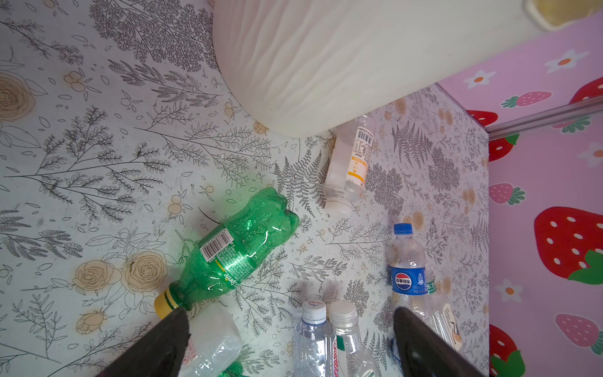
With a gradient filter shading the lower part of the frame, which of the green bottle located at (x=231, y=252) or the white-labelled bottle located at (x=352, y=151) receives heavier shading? the green bottle
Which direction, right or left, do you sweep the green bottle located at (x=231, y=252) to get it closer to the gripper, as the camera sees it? right
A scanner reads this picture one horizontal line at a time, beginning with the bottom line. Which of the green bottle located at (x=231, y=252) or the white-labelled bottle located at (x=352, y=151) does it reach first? the green bottle
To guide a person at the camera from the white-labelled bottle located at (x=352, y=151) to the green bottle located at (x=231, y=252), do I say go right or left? left
